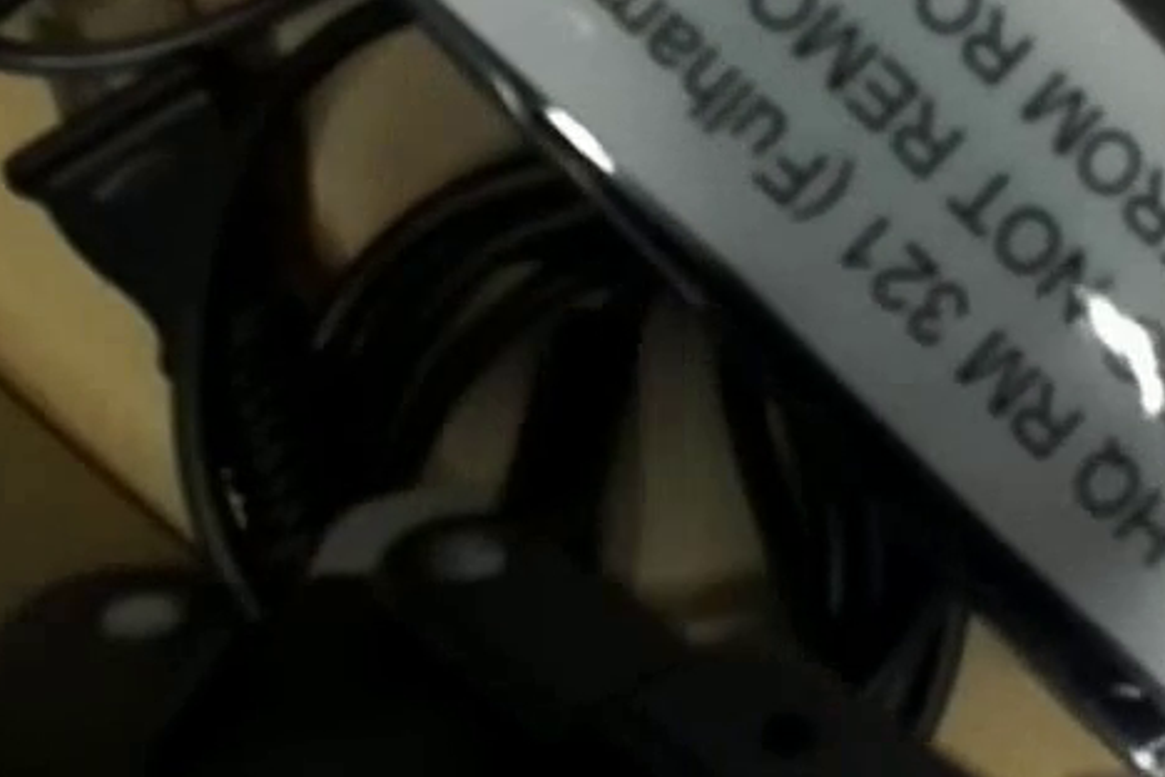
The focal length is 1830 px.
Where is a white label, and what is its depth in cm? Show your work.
Pixel: (812, 36)
Edges: (785, 319), (1117, 0)
Size in the image = sqrt((1117 - 785)**2 + (319 - 0)**2) = 460 px
Actual size ~ 3.7 cm
Distance from the camera = focal length * actual size / size in the image = 1830 * 3.7 / 460 = 14.7 cm
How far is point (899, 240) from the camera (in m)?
0.148
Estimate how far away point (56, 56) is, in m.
0.184
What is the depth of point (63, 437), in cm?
19.4
